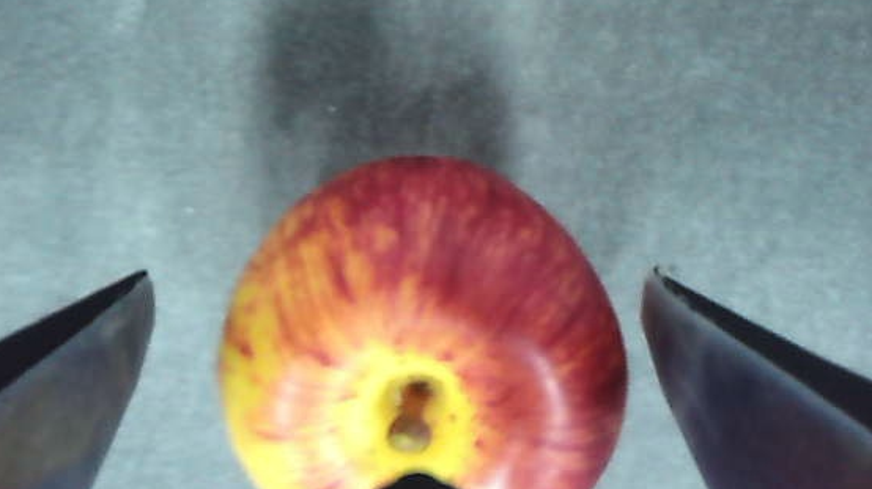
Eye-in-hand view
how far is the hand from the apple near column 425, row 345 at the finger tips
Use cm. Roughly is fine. 2
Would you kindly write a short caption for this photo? Apple between open gripper jaws
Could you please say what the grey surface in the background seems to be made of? It seems to be made of a fabric-like material, though it's hard to be certain.
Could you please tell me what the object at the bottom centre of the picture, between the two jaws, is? A red and yellow apple
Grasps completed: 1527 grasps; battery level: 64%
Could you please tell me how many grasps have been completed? 1527 grasps
